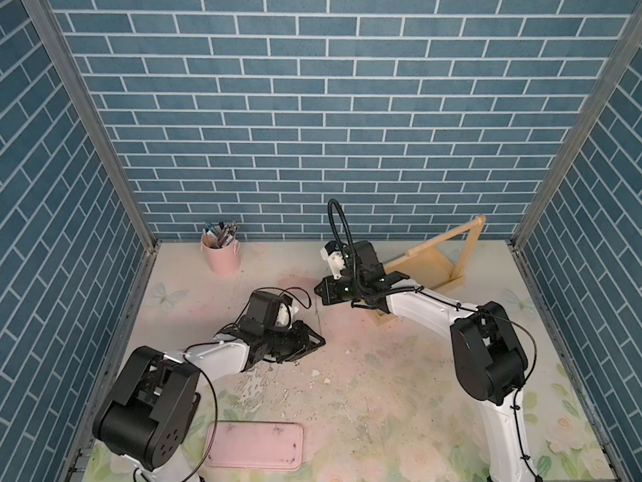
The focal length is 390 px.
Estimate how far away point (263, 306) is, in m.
0.749
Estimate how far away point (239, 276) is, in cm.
114.8
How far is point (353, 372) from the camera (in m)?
0.957
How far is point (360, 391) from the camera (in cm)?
92.7
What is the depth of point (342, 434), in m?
0.859
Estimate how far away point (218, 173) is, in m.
1.075
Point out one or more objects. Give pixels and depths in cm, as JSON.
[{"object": "pink plastic tray", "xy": [230, 445], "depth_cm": 82.1}, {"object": "pens in cup", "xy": [223, 234], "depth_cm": 102.1}]
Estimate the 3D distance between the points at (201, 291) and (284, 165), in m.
0.426
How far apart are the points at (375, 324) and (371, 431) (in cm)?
28.2
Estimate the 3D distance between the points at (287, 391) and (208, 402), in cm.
18.5
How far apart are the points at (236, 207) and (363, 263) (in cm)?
53.5
